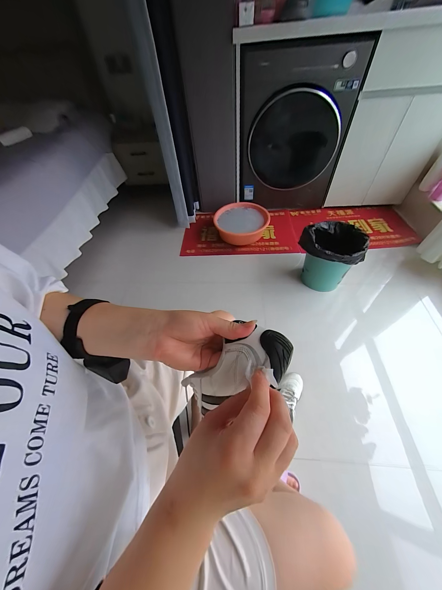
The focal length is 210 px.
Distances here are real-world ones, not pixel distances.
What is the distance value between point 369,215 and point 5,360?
206.8cm

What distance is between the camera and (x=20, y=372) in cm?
19.2

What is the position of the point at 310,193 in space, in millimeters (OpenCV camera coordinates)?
(685, -780, 1628)

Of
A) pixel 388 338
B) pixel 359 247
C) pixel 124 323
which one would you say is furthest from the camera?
pixel 388 338

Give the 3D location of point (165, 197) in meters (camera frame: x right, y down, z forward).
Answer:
(-0.475, -0.836, 1.814)

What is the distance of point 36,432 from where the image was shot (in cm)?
19.1

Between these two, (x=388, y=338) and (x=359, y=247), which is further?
(x=388, y=338)

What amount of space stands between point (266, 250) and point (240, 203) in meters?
0.430

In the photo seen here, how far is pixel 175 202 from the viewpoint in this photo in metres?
1.469

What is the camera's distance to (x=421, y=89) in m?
1.151

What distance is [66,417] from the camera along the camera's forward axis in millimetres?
229

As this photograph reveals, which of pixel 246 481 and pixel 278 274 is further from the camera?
pixel 278 274

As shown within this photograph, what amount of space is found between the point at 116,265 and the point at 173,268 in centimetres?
38.0

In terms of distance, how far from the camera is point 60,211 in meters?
1.371

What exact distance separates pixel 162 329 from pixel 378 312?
2337 millimetres

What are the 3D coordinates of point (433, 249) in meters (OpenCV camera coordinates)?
(1.134, -0.239, 1.128)

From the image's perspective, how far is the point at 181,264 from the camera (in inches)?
56.09

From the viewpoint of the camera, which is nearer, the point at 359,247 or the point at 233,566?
the point at 233,566

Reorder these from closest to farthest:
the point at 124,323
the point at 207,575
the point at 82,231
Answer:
the point at 124,323 < the point at 207,575 < the point at 82,231

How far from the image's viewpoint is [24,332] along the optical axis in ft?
0.709

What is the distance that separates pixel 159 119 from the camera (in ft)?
3.687

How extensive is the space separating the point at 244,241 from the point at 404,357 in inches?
71.61

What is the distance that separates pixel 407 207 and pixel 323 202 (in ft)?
1.839
